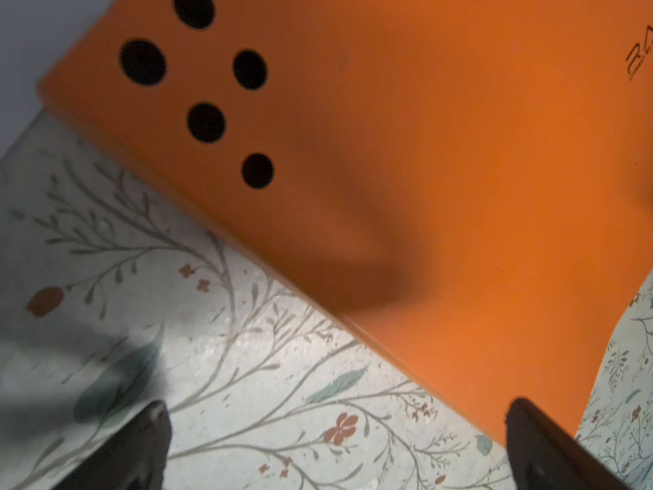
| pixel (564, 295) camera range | 17 centimetres |
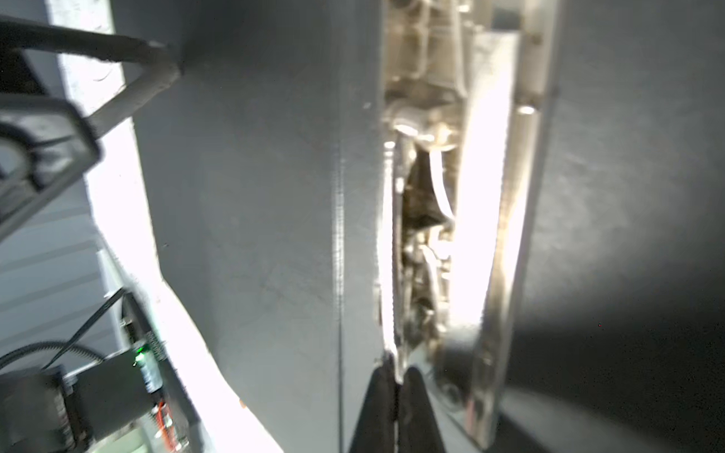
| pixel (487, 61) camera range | 6 centimetres |
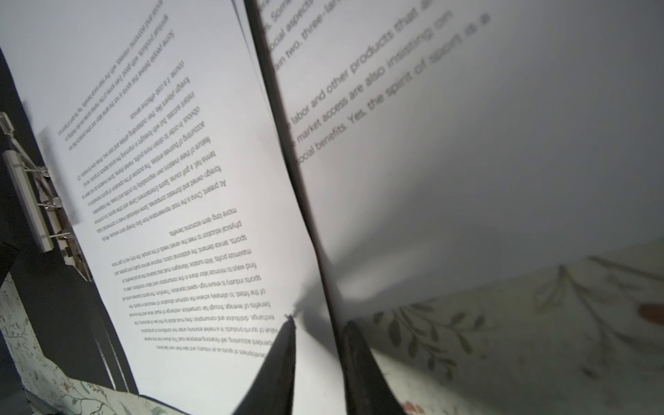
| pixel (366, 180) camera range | 8 centimetres |
